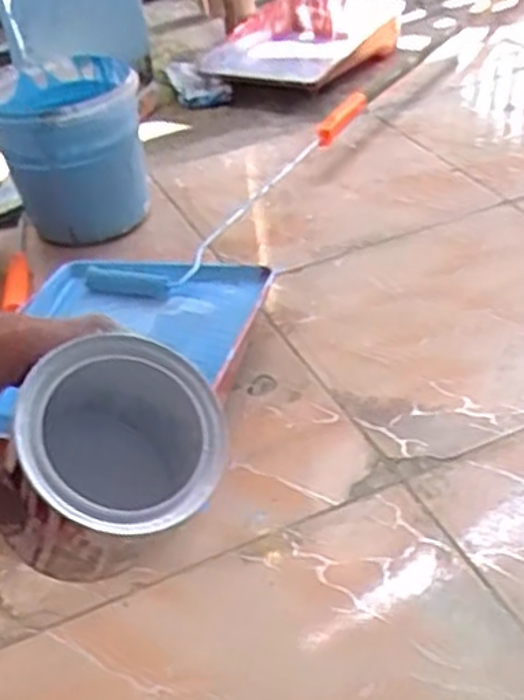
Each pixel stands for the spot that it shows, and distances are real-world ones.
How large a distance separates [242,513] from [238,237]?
48.7cm

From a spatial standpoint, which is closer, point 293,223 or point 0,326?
point 0,326

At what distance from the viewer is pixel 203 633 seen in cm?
66.6

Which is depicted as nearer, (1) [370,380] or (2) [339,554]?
(2) [339,554]

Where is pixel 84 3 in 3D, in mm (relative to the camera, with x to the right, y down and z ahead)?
(-316, -618, 1606)

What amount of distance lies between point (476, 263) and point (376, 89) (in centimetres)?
58.0

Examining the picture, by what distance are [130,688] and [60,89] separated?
3.121 feet

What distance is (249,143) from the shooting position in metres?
1.489

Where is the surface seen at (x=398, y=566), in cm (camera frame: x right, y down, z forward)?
(11.6, 18.3, 69.8)

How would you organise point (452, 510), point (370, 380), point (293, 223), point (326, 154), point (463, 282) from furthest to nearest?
1. point (326, 154)
2. point (293, 223)
3. point (463, 282)
4. point (370, 380)
5. point (452, 510)

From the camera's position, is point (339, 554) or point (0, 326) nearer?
point (0, 326)

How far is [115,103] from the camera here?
115.7 cm

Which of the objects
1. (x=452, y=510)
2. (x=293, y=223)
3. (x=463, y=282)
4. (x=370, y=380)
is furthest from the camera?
(x=293, y=223)

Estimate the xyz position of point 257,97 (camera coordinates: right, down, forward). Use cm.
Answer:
(-0.5, -46.3, 161.7)

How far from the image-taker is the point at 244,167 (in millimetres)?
1474

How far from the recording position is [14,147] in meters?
1.169

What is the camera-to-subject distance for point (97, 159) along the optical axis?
1150 millimetres

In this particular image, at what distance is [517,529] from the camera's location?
71.5 centimetres

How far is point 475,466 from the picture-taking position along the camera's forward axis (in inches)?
31.12

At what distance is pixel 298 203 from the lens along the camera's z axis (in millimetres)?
1275

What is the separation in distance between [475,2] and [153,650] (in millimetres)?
1827

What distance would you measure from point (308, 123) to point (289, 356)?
0.657m

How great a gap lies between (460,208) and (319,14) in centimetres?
89.5
